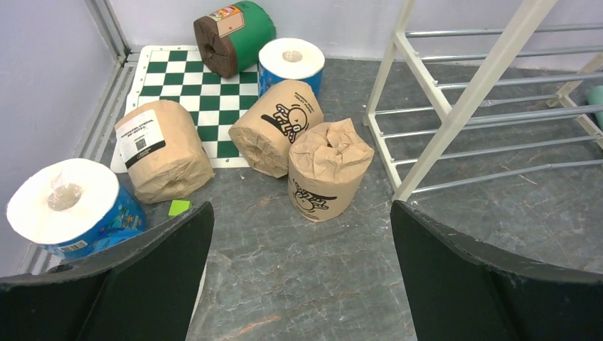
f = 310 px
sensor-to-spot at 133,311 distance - 78 mm
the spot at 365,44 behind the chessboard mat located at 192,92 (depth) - 106 mm
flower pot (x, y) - not in view
